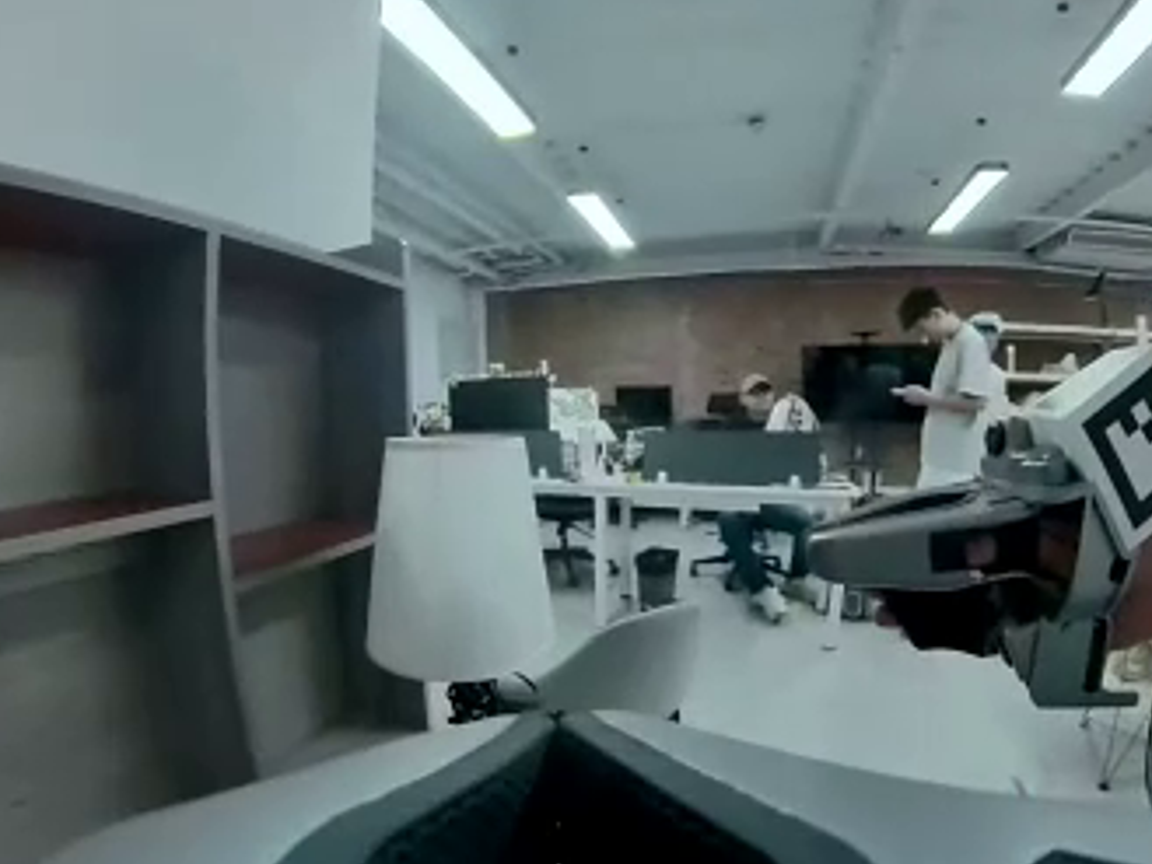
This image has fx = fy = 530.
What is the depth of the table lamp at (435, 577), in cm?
41.0
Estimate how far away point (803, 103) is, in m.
2.489
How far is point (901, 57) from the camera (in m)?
1.756
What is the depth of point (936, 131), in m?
2.521
